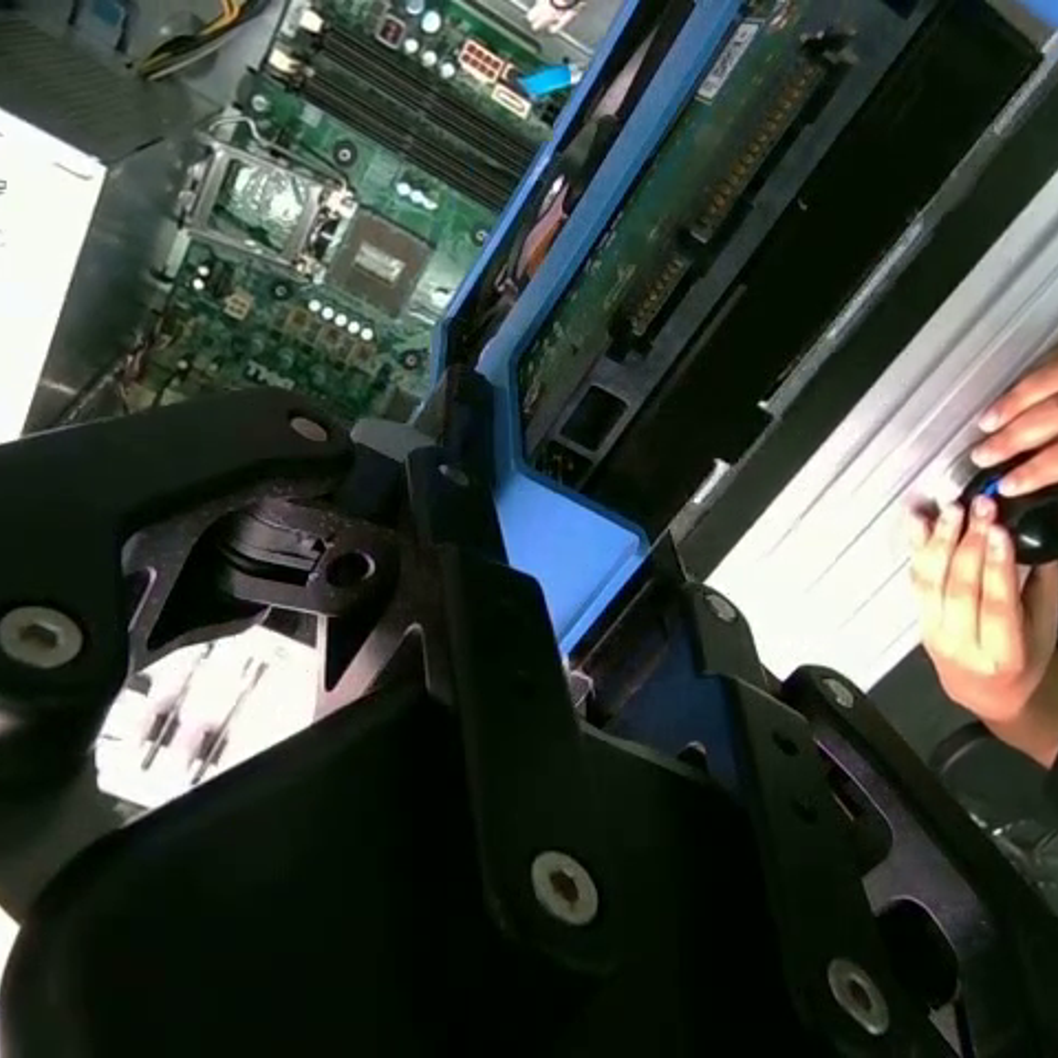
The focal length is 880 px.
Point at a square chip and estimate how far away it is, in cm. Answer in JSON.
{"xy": [378, 265], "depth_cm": 43.2}
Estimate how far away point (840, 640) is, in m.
0.580
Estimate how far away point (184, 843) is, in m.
0.063
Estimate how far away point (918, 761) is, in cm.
11.3
